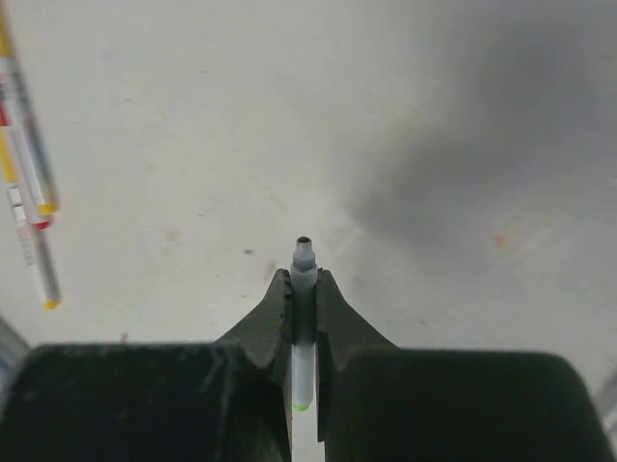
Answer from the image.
Kindly provide the distance between the point at (x=390, y=204) and the bare barrel at (x=304, y=258).
Options: 5.8 inches | 2.8 inches
Answer: 2.8 inches
Please determine whether the point at (x=205, y=80) is closer to the camera than the bare barrel at (x=304, y=258).
Options: No | Yes
Answer: No
What depth does the camera see the point at (x=390, y=204) at?
Options: 3.6 inches | 7.0 inches | 26.7 inches | 13.6 inches
Answer: 7.0 inches
What's the distance to the point at (x=494, y=295) from the camera position?
Options: 12.8 inches | 6.8 inches | 24.0 inches
Answer: 6.8 inches
Which is the more distant of the point at (x=227, y=277) and the point at (x=372, y=116)?
Options: the point at (x=372, y=116) | the point at (x=227, y=277)
Answer: the point at (x=227, y=277)
How far is it from the point at (x=227, y=277) over to the point at (x=205, y=80)?
Options: 4.4 inches | 2.8 inches | 1.8 inches
Answer: 4.4 inches
Report the depth value at the point at (x=81, y=113).
Options: 9.0 inches | 35.4 inches | 17.8 inches
Answer: 9.0 inches
Give the 3D distance separating the point at (x=372, y=116) and the point at (x=494, y=295).
Options: 3.9 inches | 8.4 inches
Answer: 3.9 inches
